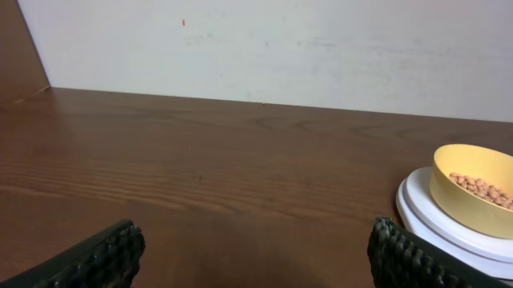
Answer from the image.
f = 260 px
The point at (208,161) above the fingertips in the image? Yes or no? Yes.
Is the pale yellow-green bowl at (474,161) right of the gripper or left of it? Confirmed: right.
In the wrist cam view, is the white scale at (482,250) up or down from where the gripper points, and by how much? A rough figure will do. 136 millimeters down relative to the gripper axis.
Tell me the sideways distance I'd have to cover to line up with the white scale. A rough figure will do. From here, 223 millimeters to the right.
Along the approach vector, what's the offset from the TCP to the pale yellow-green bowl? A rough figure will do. Around 214 millimeters to go.
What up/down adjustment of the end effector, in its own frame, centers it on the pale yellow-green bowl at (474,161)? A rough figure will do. Shift 90 millimeters down.
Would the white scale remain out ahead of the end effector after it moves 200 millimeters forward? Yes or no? no
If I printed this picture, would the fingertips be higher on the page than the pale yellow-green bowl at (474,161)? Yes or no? No.
